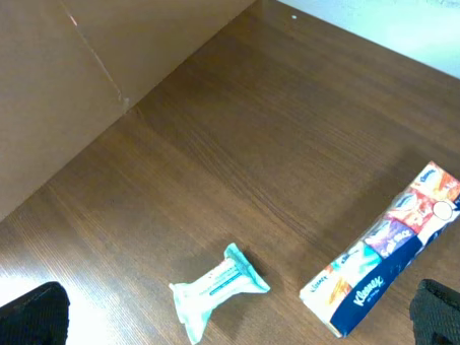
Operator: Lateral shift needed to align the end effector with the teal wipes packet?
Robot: left 1.7 inches
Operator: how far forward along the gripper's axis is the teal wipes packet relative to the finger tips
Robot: approx. 10.0 inches
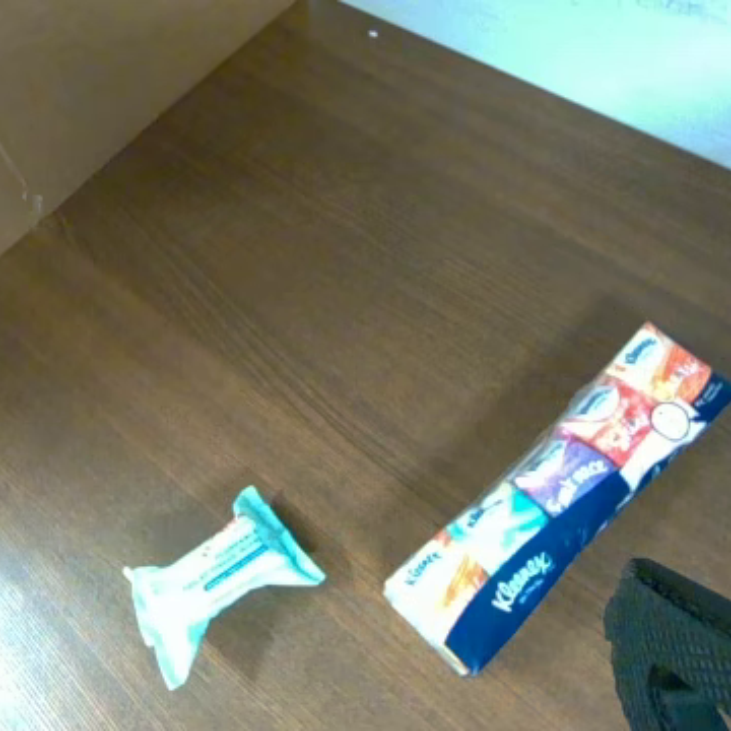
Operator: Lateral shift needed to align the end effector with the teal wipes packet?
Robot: left 1.7 inches
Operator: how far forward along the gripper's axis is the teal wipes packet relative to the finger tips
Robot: approx. 10.1 inches
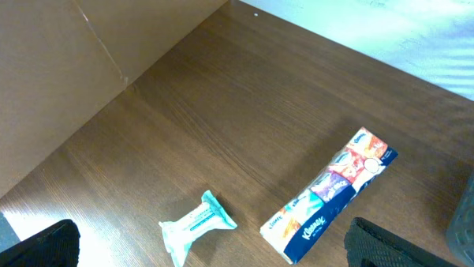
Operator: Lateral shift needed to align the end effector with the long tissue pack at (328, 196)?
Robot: right 6.8 inches
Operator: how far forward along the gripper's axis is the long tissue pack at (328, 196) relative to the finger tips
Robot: approx. 10.4 inches
